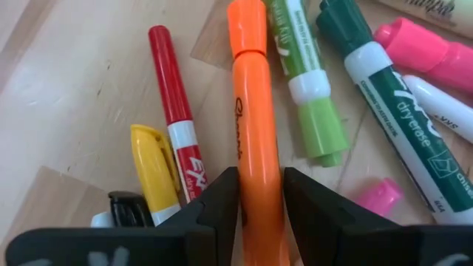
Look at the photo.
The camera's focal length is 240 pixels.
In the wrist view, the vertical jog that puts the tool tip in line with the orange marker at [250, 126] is 0.026 m up.
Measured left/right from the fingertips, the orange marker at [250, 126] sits 0.006 m to the left.
